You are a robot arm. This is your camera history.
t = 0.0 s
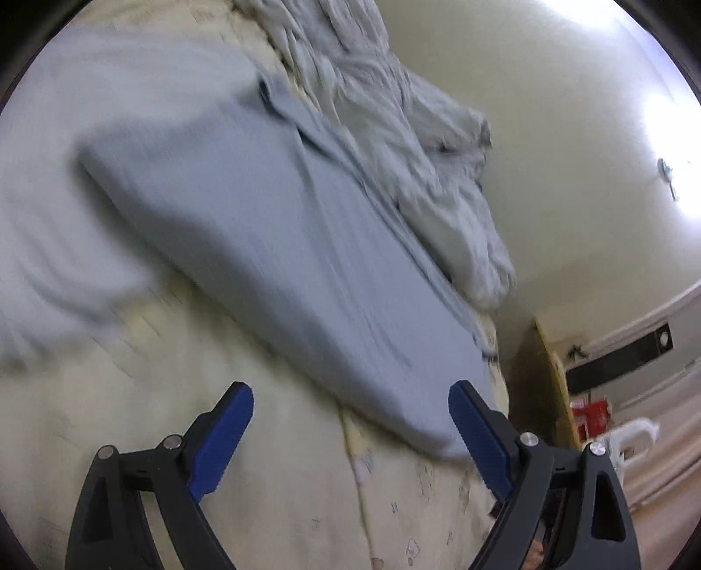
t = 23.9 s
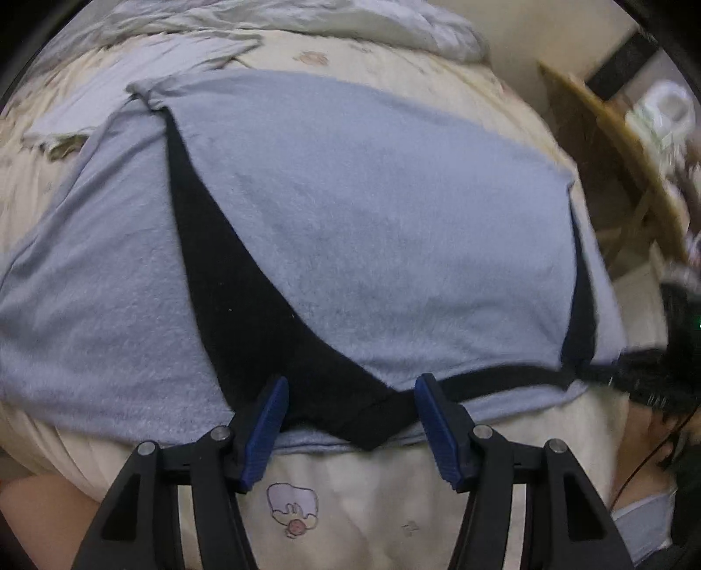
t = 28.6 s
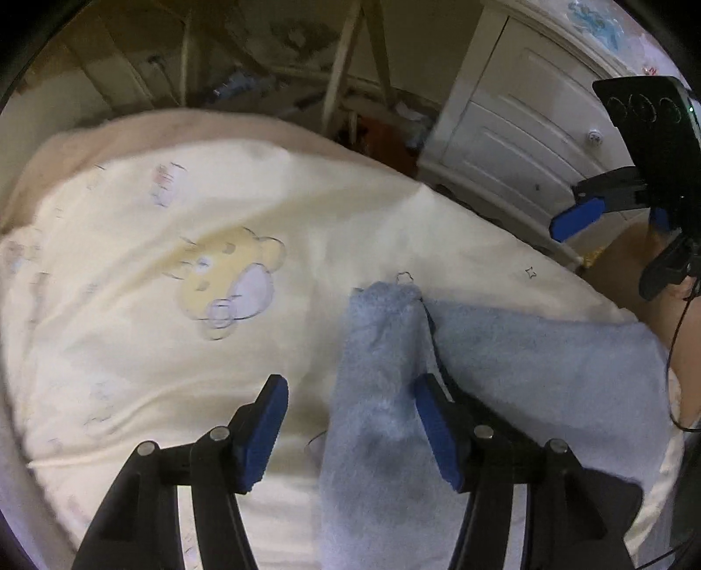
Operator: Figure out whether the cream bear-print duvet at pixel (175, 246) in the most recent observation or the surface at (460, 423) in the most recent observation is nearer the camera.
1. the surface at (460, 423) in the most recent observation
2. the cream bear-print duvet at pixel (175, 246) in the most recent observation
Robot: 1
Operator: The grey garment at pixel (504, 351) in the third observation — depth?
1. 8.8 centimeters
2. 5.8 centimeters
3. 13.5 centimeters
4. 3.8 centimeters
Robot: 3
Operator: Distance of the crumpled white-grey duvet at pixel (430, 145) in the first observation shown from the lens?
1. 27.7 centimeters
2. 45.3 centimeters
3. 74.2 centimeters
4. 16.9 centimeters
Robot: 3
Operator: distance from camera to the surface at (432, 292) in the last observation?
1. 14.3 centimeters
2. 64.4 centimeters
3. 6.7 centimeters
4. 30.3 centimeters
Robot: 1
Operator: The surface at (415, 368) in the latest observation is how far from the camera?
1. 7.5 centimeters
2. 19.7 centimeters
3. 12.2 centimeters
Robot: 3
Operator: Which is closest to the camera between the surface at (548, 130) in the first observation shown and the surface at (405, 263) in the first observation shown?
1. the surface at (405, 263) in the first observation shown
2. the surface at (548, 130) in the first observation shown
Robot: 1
